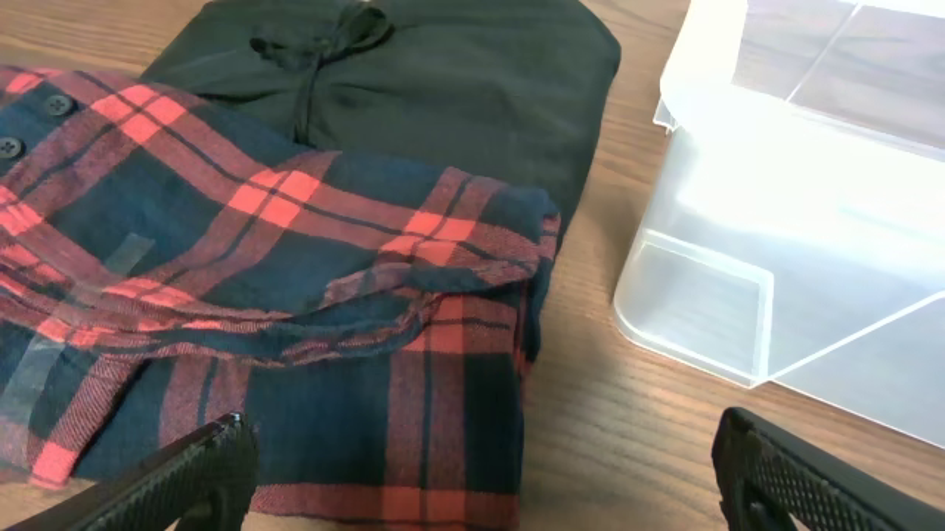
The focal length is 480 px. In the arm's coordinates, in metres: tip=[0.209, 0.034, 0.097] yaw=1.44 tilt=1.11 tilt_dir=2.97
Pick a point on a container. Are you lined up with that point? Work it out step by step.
Container: at (783, 282)
Spot straight below the gripper: (454, 515)
Offset right in the picture: about 0.107 m
Offset up in the picture: about 0.061 m
Picture right, in the arm's axes = (cos(yaw), sin(yaw)) = (cos(1.44), sin(1.44)) = (0.130, 0.991)
Picture up, in the arm's axes = (-sin(yaw), cos(yaw)) = (-0.991, 0.130)
Move = offset right * picture right + offset up * picture up = 0.107 * (0.130, 0.991) + 0.061 * (-0.991, 0.130) = (-0.047, 0.114) m
New position = tip + move = (0.209, 0.034) + (-0.047, 0.114) = (0.162, 0.148) m
Distance to move = sqrt((-0.047)^2 + 0.114^2) = 0.123 m
Lined up (within 0.02 m)? 0.123 >= 0.02, so no
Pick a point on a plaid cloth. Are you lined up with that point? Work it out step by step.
Plaid cloth: at (322, 304)
Spot straight below the gripper: (454, 515)
Offset right in the picture: about -0.054 m
Offset up in the picture: about 0.072 m
Picture right, in the arm's axes = (cos(yaw), sin(yaw)) = (cos(1.44), sin(1.44)) = (0.130, 0.991)
Picture up, in the arm's axes = (-sin(yaw), cos(yaw)) = (-0.991, 0.130)
Move = offset right * picture right + offset up * picture up = -0.054 * (0.130, 0.991) + 0.072 * (-0.991, 0.130) = (-0.078, -0.044) m
New position = tip + move = (0.209, 0.034) + (-0.078, -0.044) = (0.131, -0.010) m
Distance to move = sqrt((-0.078)^2 + (-0.044)^2) = 0.090 m
Lined up (within 0.02 m)? 0.090 >= 0.02, so no
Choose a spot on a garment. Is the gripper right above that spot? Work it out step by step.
Garment: at (461, 83)
Spot straight below the gripper: (454, 515)
Offset right in the picture: about -0.003 m
Offset up in the picture: about 0.215 m
Picture right, in the arm's axes = (cos(yaw), sin(yaw)) = (cos(1.44), sin(1.44)) = (0.130, 0.991)
Picture up, in the arm's axes = (-sin(yaw), cos(yaw)) = (-0.991, 0.130)
Move = offset right * picture right + offset up * picture up = -0.003 * (0.130, 0.991) + 0.215 * (-0.991, 0.130) = (-0.213, 0.025) m
New position = tip + move = (0.209, 0.034) + (-0.213, 0.025) = (-0.004, 0.059) m
Distance to move = sqrt((-0.213)^2 + 0.025^2) = 0.214 m
Lined up (within 0.02 m)? 0.214 >= 0.02, so no
